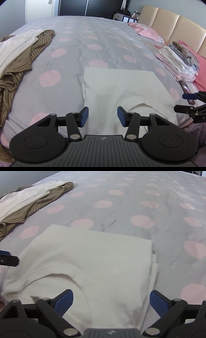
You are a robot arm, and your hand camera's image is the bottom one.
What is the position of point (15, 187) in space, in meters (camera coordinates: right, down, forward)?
(-1.266, -0.965, 1.544)

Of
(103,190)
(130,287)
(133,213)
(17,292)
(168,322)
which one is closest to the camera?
(168,322)

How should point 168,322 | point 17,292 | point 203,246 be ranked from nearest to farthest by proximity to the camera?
point 168,322, point 17,292, point 203,246

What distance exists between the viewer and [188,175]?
103.0 cm

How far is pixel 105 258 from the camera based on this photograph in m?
0.261

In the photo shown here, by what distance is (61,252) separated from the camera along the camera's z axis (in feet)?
0.929

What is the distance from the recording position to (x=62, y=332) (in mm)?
54

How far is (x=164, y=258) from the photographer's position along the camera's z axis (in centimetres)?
28.8

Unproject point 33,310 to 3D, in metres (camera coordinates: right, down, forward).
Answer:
(-0.044, 0.034, 0.074)

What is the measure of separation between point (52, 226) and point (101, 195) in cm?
32.3

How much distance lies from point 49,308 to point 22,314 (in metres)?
0.018

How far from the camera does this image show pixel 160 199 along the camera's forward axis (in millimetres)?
532

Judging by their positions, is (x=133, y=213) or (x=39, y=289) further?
(x=133, y=213)

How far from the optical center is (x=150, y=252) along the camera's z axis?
26.0 cm

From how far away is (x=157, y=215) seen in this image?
0.428 metres

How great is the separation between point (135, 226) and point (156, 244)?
91 millimetres

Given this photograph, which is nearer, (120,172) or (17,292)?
(17,292)

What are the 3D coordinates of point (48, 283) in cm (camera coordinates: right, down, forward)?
(-10.9, 5.6, 25.6)

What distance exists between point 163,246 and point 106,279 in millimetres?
175

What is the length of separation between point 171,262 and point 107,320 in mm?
187

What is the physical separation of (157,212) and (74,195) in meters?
0.386

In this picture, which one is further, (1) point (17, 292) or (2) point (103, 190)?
(2) point (103, 190)

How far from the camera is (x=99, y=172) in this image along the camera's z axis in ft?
3.316
